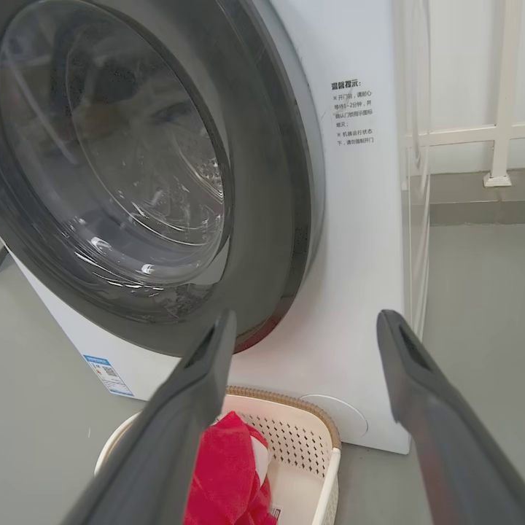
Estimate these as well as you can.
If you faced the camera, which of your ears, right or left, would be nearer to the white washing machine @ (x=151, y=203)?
right

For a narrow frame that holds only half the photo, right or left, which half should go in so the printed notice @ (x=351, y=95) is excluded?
left

